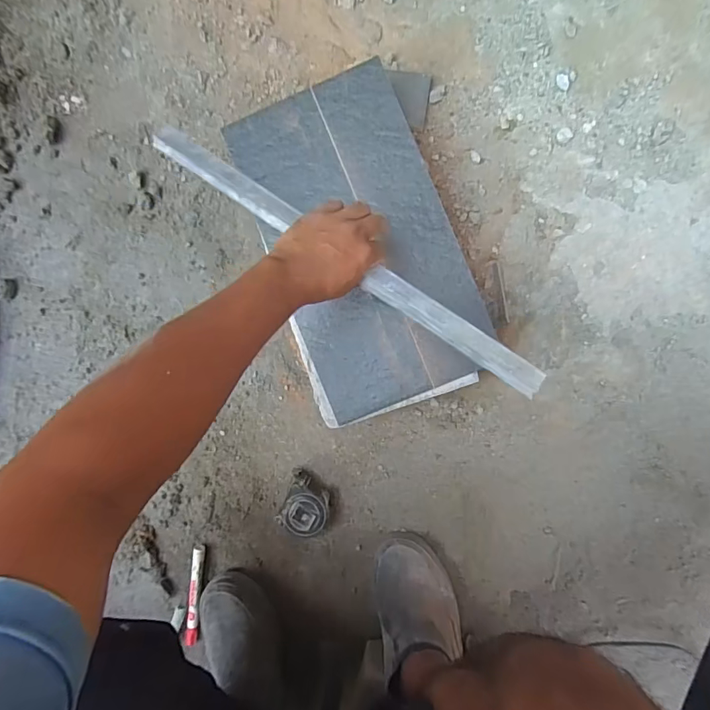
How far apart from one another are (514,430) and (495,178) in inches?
13.59

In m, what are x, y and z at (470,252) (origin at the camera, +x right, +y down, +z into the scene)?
(0.159, -0.141, 0.607)

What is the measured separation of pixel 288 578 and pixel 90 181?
26.18 inches

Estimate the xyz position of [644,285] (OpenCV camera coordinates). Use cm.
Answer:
(37.3, -8.9, 56.2)

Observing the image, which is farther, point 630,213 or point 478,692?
point 630,213

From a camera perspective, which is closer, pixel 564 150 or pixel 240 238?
pixel 564 150

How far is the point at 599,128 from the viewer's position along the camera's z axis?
1.847ft

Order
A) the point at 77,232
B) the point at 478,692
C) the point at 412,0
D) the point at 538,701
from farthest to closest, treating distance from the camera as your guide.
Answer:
the point at 77,232, the point at 412,0, the point at 478,692, the point at 538,701

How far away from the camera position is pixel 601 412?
0.59 meters

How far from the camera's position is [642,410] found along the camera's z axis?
0.58 meters

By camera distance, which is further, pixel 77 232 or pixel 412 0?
pixel 77 232

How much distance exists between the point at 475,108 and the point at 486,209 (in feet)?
0.45

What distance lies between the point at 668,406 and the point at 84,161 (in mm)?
904

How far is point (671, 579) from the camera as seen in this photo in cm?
58.6

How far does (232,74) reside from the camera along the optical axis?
667 mm

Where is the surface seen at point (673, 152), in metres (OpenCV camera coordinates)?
(0.407, -0.259, 0.552)

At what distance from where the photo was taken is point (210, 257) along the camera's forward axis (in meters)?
0.68

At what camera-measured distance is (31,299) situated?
0.72m

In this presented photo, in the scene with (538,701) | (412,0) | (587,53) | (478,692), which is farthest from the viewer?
(412,0)

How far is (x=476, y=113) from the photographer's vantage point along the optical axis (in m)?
0.60

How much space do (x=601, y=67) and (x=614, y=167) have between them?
0.13 m

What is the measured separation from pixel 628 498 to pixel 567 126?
49.5cm

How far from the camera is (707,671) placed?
13.08 inches
